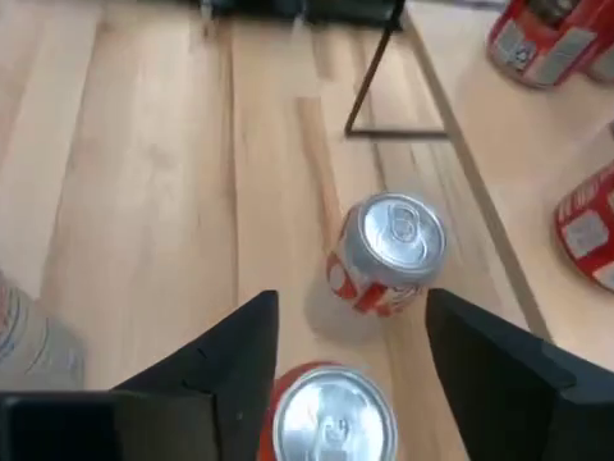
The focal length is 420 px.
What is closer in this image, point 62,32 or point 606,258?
point 606,258

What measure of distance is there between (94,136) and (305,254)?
0.689 feet

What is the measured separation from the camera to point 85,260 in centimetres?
30.8

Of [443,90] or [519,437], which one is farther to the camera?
[443,90]

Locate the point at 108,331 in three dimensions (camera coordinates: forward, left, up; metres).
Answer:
(0.287, 0.136, -0.069)

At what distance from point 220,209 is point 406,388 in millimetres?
206

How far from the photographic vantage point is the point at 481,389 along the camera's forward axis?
76 millimetres

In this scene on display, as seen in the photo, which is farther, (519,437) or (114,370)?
(114,370)

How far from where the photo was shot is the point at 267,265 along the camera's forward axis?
0.337 m

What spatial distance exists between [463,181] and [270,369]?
389 mm

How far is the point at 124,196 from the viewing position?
0.341m

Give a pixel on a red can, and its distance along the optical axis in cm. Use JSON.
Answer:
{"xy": [331, 412], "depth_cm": 17.5}

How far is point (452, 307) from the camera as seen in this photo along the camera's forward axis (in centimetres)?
9.0

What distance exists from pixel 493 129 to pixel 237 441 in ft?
0.805

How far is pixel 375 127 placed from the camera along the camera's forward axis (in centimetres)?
44.0

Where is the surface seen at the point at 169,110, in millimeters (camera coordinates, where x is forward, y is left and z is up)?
(396, 130, 113)

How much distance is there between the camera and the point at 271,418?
0.172 meters

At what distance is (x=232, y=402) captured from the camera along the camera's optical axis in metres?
0.066
